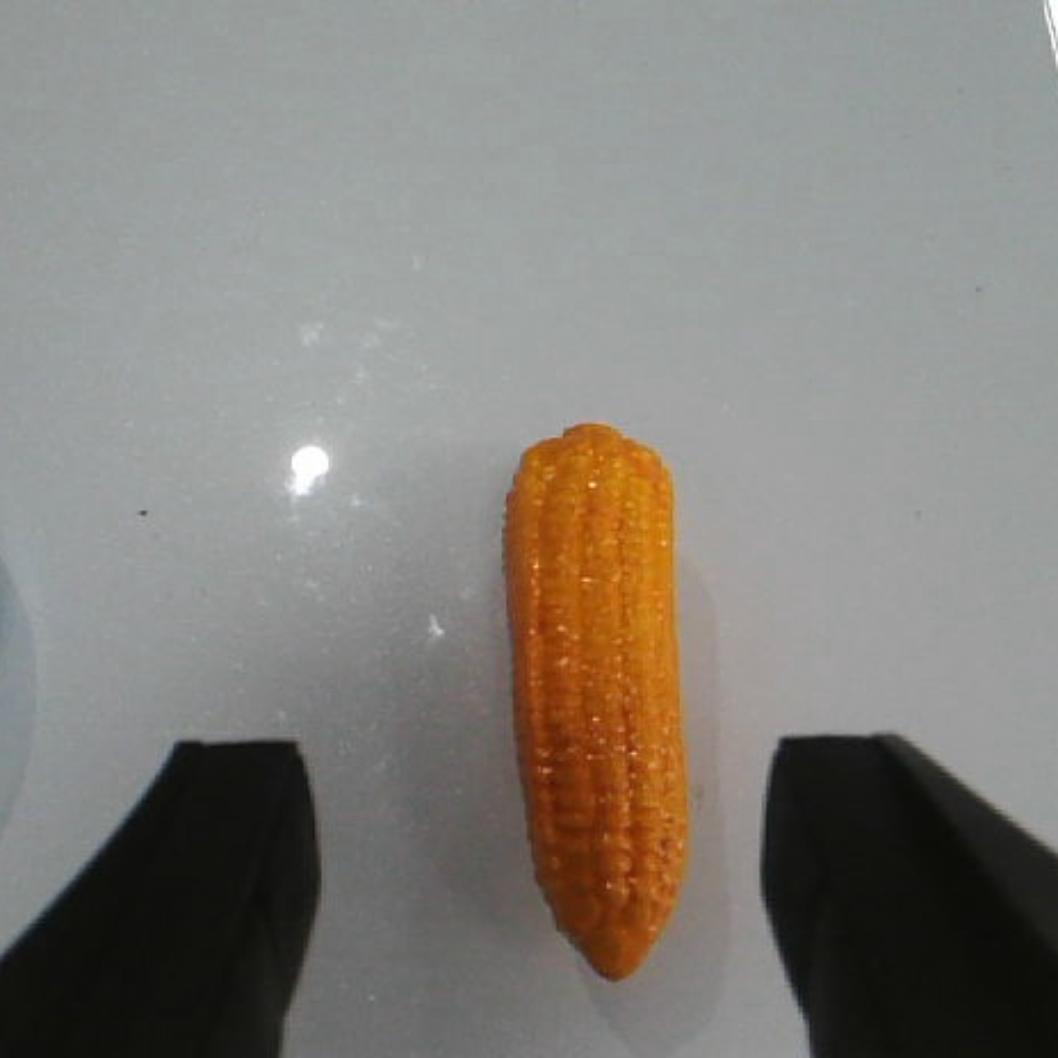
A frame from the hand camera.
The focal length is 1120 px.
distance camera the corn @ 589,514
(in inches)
11 in
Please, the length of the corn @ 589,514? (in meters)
0.14 m
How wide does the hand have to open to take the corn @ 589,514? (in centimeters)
4 cm
